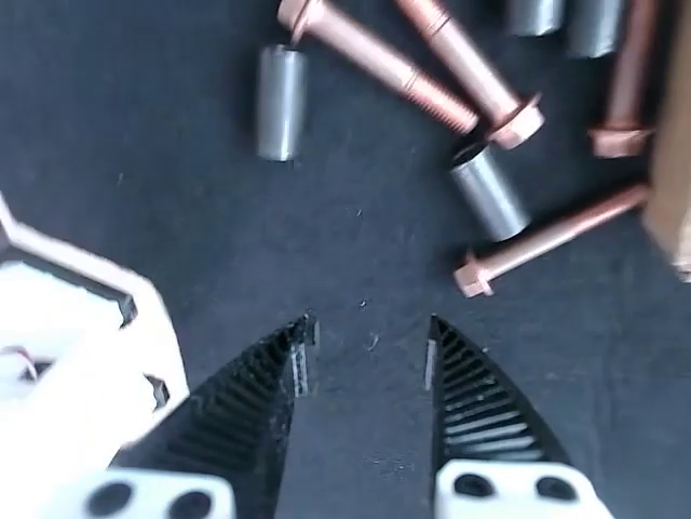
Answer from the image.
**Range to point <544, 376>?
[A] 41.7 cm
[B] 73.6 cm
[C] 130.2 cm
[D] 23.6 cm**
[D]

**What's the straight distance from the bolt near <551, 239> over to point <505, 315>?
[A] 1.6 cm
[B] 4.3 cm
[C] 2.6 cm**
[B]

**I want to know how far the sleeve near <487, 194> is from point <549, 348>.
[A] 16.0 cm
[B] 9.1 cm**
[B]

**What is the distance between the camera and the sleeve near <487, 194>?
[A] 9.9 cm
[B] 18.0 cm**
[B]

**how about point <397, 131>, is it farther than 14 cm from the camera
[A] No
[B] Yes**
[B]

